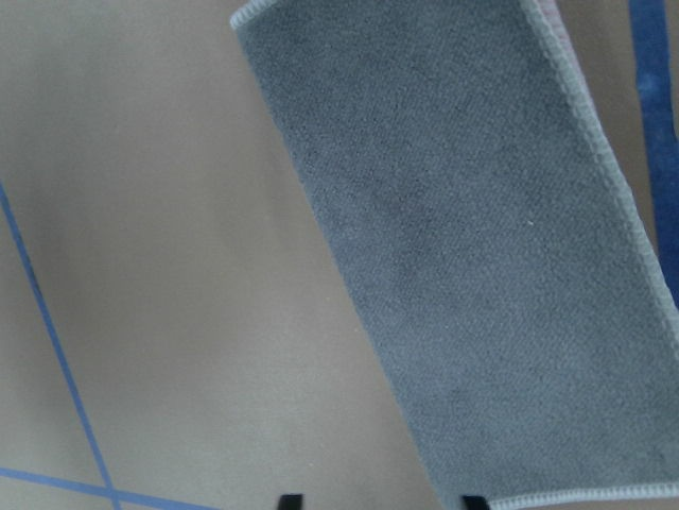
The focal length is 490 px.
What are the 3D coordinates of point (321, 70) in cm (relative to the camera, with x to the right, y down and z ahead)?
(-0.8, -7.8, 20.9)

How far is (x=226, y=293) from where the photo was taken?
280 mm

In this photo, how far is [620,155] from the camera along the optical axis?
0.556 feet

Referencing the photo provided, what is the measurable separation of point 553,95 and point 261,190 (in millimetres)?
140

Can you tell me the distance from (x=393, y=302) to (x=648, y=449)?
113mm

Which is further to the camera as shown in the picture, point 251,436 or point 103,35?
point 251,436

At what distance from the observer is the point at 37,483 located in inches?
17.93

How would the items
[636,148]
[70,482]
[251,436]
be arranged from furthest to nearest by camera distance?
[70,482] > [251,436] > [636,148]

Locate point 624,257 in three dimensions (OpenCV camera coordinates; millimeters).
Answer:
(101, 2, 173)

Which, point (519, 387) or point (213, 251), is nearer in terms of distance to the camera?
point (519, 387)

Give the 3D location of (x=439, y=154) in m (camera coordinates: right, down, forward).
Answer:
(0.040, -0.039, 0.194)

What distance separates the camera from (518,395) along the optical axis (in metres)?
0.203

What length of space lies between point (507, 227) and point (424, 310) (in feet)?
0.168

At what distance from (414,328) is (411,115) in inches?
3.63

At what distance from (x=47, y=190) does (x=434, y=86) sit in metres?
0.274

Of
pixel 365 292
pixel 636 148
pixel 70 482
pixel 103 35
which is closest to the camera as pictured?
pixel 636 148

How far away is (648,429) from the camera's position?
18.2 centimetres

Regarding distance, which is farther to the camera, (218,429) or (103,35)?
(218,429)

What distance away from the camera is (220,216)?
266 millimetres

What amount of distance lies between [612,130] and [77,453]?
1.452 feet

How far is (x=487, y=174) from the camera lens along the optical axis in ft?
0.615

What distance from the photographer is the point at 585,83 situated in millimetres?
168

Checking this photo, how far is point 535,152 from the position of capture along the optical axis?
0.179 metres
